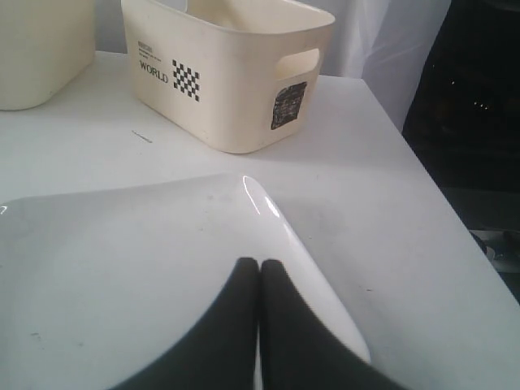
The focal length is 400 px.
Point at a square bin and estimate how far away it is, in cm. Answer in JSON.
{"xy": [236, 73], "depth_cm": 39.4}
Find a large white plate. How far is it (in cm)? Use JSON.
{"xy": [122, 268], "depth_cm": 31.9}
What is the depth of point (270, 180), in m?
0.443
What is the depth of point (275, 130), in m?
0.488
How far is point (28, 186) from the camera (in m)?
0.388
